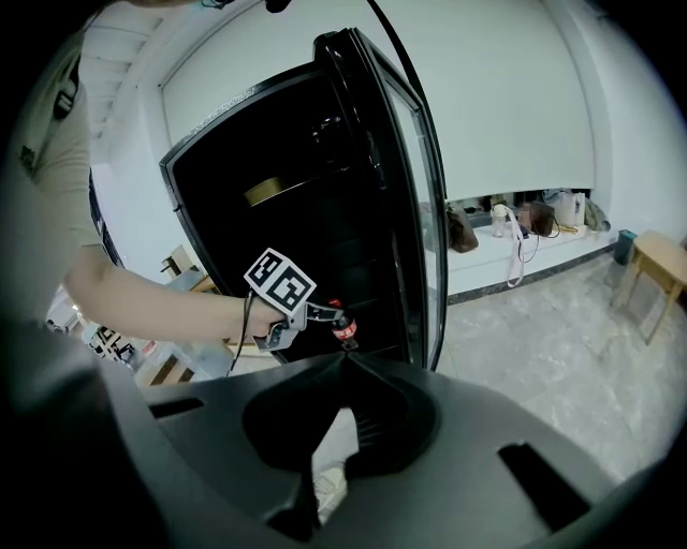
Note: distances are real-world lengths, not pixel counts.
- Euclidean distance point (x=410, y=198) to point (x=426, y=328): 25 cm
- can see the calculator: no
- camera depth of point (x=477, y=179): 74 cm
